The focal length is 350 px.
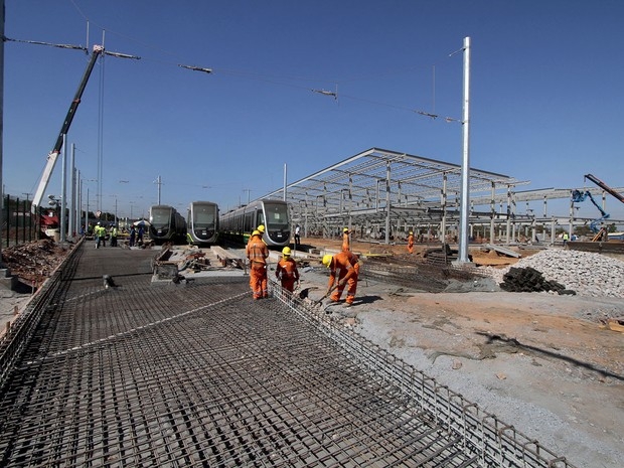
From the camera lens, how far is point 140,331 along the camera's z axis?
15.9ft

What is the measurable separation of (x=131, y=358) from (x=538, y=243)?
110 feet

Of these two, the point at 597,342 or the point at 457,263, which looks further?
the point at 457,263

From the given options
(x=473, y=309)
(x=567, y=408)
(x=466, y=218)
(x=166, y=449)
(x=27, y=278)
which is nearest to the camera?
(x=166, y=449)

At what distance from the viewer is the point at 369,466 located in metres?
2.42

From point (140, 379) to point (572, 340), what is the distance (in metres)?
5.71

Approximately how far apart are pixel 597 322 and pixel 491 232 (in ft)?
62.4

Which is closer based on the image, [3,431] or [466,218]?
[3,431]

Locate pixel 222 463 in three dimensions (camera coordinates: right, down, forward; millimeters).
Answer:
(-583, 1502, 2285)

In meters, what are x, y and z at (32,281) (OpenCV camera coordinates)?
(-7.52, 1.27, 9.40)

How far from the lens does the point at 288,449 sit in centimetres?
251

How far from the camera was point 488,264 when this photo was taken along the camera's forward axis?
51.4 ft

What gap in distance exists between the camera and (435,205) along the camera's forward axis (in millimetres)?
26094

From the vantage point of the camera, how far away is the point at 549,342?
4.98 metres

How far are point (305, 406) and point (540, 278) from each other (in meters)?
9.33

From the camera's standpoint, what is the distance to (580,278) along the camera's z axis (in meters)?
10.7

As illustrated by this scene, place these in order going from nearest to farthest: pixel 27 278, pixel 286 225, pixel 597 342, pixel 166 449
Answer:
pixel 166 449 → pixel 597 342 → pixel 27 278 → pixel 286 225

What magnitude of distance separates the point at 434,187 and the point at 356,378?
1180 inches

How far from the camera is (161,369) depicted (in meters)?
3.65

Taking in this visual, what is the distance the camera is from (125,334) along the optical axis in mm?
4707

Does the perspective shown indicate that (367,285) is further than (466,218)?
No

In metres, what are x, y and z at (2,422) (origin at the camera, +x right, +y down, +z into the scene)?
(-2.36, 1.43, 2.66)

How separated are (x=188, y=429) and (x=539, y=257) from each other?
13769mm
